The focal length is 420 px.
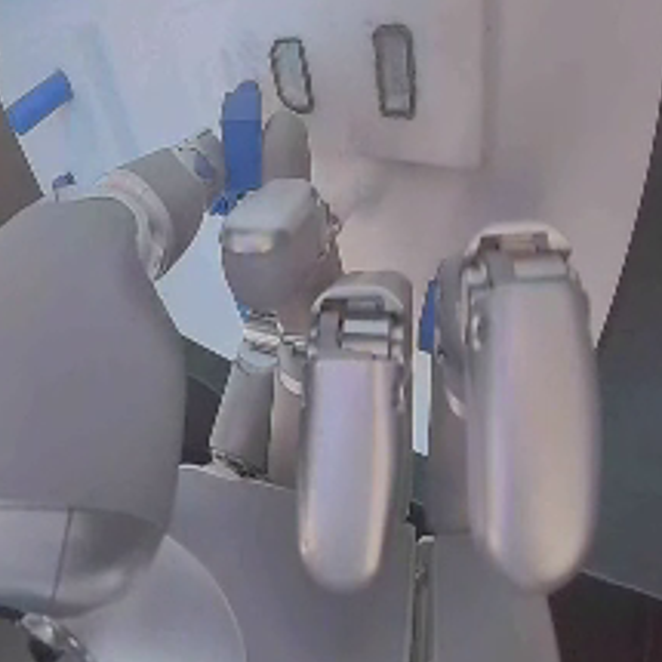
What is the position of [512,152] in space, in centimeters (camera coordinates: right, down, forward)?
(5.9, -4.1, 12.5)

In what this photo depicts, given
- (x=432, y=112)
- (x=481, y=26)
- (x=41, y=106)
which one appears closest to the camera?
(x=481, y=26)

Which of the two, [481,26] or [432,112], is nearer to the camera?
[481,26]

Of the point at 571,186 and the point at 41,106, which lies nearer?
the point at 571,186

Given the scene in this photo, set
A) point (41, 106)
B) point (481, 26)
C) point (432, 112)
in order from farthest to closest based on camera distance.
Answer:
point (41, 106), point (432, 112), point (481, 26)

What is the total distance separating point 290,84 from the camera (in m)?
0.134

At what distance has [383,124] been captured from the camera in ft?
0.429

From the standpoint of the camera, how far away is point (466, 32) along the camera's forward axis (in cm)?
10.2

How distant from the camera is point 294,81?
13.3 cm

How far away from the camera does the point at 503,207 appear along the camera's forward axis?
0.450 feet

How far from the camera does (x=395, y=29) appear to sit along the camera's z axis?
0.355 ft

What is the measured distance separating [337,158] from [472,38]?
6.7cm

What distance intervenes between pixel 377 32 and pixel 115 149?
16.3 centimetres

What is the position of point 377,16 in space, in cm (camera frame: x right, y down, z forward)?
(1.7, -7.1, 10.9)

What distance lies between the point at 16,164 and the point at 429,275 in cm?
40.6

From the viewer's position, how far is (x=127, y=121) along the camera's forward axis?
0.195 meters

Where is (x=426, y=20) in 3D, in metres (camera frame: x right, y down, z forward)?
(0.030, -0.066, 0.104)

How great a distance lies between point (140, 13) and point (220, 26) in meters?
0.048

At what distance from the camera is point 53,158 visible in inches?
9.40

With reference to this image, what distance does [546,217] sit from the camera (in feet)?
0.431

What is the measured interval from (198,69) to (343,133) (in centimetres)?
6.7

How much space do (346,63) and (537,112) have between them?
60 mm
